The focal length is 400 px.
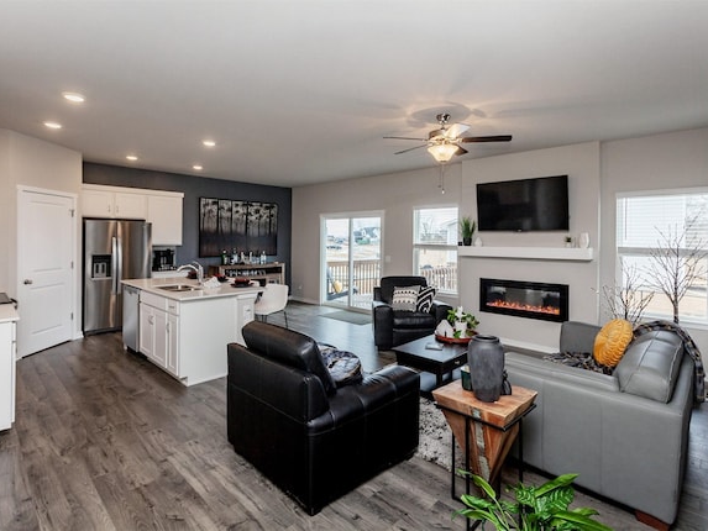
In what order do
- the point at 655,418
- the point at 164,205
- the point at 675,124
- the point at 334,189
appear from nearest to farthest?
the point at 655,418 < the point at 675,124 < the point at 164,205 < the point at 334,189

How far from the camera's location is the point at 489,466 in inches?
81.5

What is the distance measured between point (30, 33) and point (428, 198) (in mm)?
5498

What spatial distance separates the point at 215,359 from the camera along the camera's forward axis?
14.0 ft

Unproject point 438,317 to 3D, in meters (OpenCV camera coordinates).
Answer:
(1.12, 0.70, 5.29)

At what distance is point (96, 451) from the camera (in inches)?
110

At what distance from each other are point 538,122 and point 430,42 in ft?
7.07

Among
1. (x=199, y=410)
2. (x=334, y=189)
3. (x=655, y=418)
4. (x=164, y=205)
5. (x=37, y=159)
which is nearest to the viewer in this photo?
(x=655, y=418)

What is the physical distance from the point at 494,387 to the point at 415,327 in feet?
10.3

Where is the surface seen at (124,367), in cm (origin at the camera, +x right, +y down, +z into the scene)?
(-258, 115, 456)

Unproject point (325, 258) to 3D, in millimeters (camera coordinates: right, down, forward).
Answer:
(-622, -151, 8885)

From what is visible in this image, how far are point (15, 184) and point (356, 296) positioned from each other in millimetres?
5678

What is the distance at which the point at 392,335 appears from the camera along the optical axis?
5.18m

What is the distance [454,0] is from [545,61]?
105cm

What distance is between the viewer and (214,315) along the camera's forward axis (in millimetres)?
4228

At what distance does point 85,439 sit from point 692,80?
17.5ft

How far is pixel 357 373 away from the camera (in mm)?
2473

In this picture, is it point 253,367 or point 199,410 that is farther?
point 199,410

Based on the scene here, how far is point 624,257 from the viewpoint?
16.0ft

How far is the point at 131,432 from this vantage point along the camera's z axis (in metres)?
3.05

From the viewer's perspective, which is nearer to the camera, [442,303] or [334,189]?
[442,303]

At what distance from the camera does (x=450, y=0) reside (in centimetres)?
211

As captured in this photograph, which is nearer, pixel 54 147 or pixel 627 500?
pixel 627 500
